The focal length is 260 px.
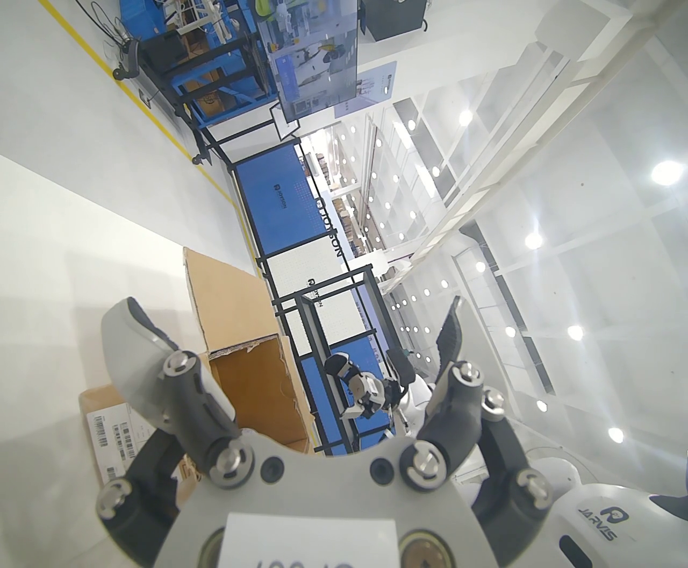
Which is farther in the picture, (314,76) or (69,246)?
(314,76)

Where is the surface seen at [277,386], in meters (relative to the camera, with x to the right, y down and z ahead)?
(-0.110, 0.208, 0.547)

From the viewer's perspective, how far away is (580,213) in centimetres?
400.8

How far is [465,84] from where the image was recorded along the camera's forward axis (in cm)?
395.1

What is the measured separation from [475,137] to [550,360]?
166.95 inches

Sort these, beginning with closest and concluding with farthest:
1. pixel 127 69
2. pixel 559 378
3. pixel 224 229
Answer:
pixel 127 69, pixel 224 229, pixel 559 378

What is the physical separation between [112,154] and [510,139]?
17.235 feet

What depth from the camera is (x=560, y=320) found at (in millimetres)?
4314

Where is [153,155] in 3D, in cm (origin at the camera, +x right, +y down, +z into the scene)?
(-132.3, -100.9, 187.3)

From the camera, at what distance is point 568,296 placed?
4194 millimetres

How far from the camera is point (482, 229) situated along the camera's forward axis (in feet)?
16.669

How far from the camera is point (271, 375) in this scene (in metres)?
0.550

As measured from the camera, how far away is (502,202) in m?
4.719

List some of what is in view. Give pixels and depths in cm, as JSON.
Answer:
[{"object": "box", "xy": [231, 317], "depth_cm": 34.4}]

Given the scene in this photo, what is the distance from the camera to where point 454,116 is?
428.1 centimetres

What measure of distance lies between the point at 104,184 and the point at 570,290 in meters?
6.046

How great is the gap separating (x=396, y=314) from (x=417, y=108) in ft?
13.641

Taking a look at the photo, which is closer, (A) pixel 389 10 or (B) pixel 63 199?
(B) pixel 63 199
